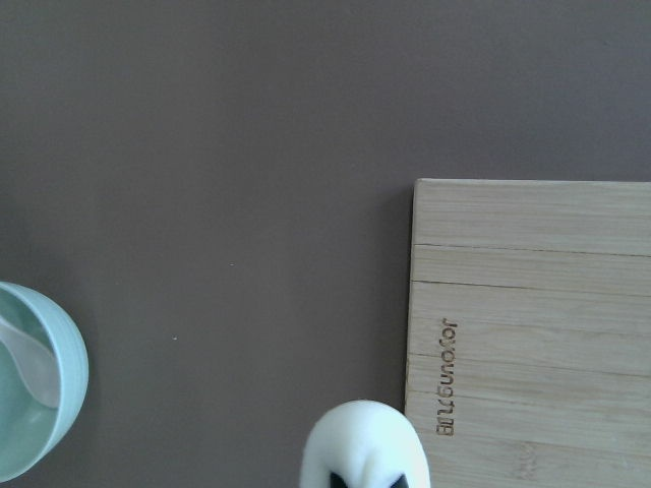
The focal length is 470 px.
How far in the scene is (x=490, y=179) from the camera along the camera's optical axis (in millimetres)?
300

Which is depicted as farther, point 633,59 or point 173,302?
point 173,302

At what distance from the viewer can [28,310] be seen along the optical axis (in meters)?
0.331

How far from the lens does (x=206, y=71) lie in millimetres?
335

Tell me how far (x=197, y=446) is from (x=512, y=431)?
21.4 centimetres

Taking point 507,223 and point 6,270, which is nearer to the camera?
point 507,223

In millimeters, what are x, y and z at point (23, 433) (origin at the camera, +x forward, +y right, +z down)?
(335, -217, 137)

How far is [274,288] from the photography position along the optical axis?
32.4 centimetres

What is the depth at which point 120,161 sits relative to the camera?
347 mm

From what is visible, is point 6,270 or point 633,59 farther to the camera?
point 6,270

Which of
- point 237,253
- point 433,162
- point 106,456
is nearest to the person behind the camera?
point 433,162

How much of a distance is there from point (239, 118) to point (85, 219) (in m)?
0.140

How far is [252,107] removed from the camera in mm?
328

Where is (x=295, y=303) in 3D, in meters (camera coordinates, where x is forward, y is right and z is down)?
(0.321, -0.021, 0.042)

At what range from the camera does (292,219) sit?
1.058 feet

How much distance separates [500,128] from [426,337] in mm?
141

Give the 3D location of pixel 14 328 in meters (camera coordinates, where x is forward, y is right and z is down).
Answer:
(0.324, -0.216, 0.060)

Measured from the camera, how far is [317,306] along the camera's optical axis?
0.319 m

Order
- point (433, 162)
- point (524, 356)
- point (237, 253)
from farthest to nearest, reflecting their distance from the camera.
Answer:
point (237, 253), point (433, 162), point (524, 356)

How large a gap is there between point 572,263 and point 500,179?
2.61 inches

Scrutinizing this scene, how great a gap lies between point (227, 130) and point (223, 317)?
0.132 m

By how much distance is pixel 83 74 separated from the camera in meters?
0.355

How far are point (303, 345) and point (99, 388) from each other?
0.162 metres
